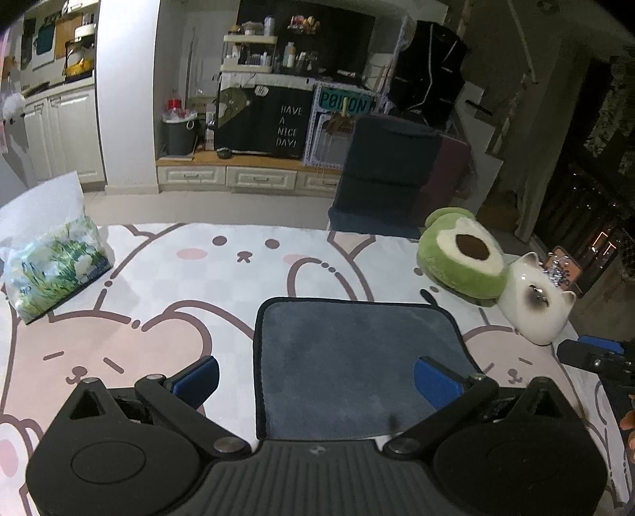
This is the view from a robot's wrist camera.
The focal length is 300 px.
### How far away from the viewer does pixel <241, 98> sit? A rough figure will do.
about 154 centimetres

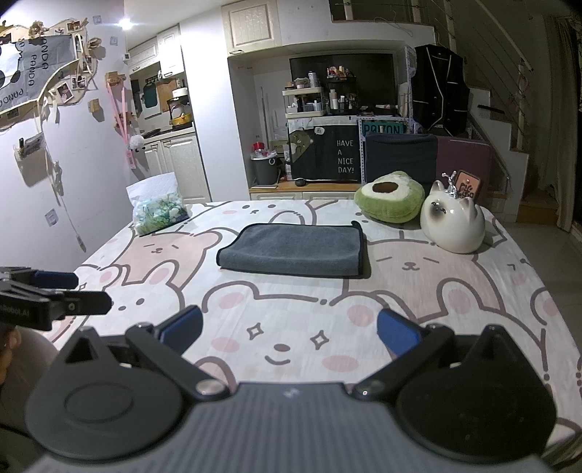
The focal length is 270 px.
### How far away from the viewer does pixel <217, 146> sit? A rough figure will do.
about 228 centimetres

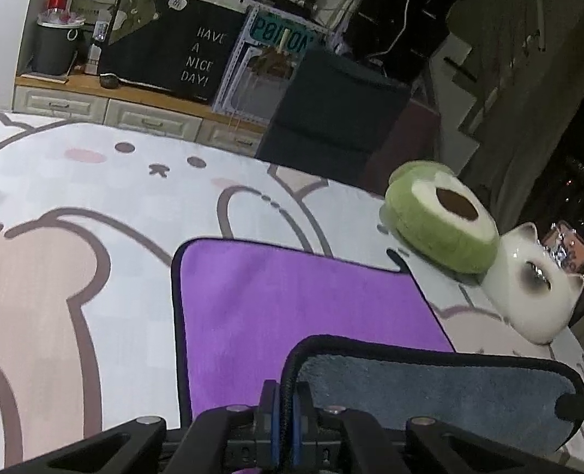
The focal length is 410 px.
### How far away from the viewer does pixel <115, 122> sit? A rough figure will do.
about 183 centimetres

